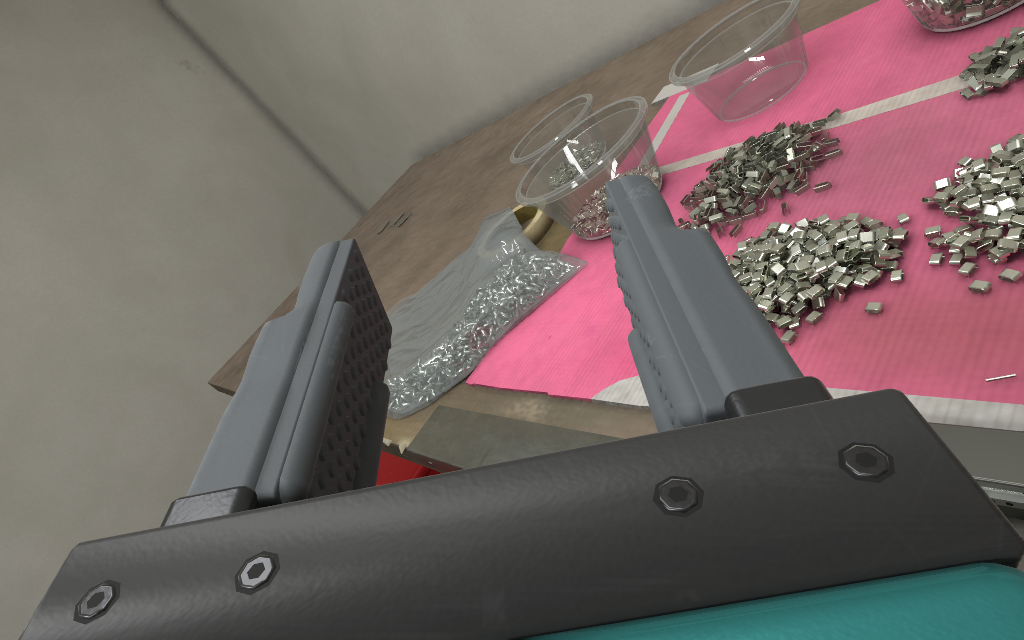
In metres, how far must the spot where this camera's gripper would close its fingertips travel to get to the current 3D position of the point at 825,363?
0.22

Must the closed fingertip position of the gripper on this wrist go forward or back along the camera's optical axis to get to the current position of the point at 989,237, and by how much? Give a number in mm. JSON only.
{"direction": "forward", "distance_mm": 137}

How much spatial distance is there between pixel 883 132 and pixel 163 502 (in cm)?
192.1

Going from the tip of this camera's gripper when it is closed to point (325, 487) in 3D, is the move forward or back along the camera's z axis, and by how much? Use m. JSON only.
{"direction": "back", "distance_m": 0.051}

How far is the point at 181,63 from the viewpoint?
180.4 centimetres

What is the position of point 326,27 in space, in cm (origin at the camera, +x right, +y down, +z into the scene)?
(-42.7, -67.4, 143.9)

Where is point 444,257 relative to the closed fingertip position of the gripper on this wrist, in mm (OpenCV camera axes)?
(-88, -72, 712)

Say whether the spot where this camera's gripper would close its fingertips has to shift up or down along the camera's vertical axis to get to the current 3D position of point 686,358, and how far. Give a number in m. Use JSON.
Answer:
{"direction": "down", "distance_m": 0.020}

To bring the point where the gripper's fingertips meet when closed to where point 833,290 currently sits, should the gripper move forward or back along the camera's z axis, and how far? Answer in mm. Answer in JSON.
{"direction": "forward", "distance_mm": 183}

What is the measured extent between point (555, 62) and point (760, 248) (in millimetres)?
880

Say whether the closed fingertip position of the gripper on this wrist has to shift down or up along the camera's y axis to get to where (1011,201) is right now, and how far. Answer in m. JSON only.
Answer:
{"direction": "up", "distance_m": 0.040}

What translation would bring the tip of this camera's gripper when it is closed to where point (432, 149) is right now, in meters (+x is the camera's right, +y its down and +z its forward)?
(-0.197, -0.417, 1.430)

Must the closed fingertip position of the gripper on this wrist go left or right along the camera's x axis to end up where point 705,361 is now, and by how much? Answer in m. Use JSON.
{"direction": "right", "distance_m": 0.033}

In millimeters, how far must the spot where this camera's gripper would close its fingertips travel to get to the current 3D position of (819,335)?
235

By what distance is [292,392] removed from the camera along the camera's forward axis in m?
0.10

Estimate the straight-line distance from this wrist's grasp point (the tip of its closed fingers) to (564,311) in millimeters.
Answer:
368

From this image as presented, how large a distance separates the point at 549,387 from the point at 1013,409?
0.27m

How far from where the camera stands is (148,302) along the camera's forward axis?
1741mm

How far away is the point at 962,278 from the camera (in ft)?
0.95

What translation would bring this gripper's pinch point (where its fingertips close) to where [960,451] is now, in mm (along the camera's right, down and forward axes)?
(164, 61, 68)
